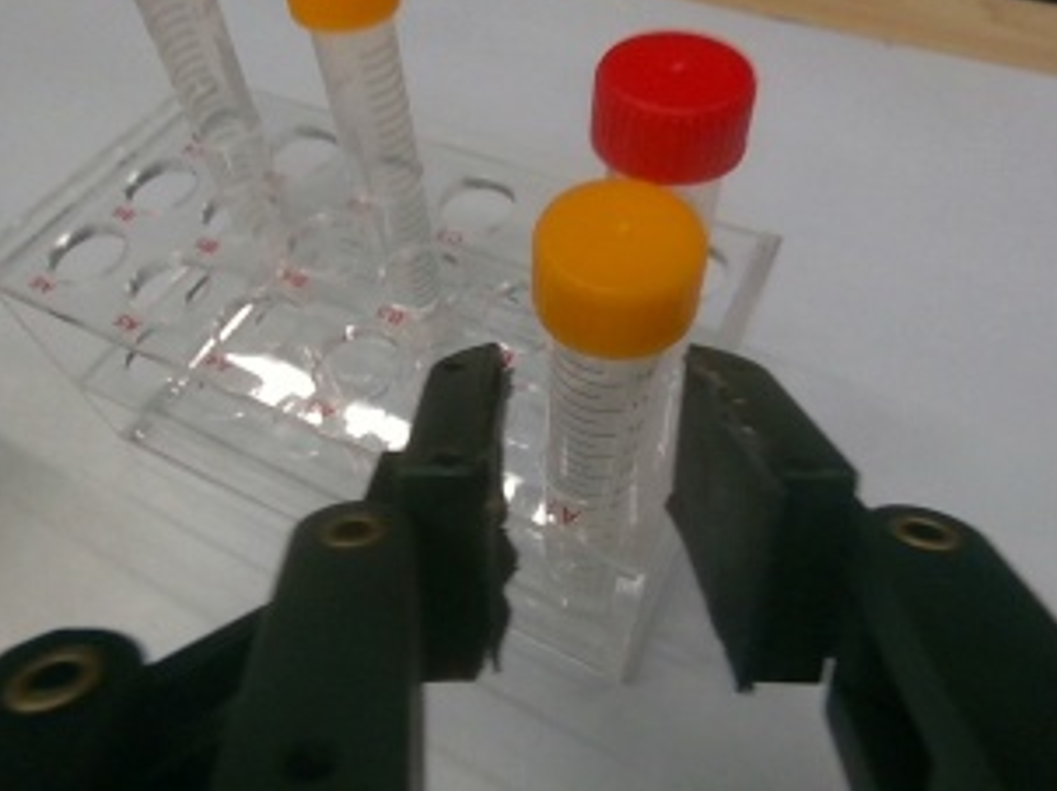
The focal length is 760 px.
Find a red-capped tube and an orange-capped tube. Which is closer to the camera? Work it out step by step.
Red-capped tube: at (673, 106), depth: about 9.2 cm
Orange-capped tube: at (617, 330), depth: about 7.2 cm
Compare the depths: 7.2 < 9.2
Closer: orange-capped tube
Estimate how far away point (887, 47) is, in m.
0.319
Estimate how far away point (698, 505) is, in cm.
8.9
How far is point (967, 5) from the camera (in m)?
0.370
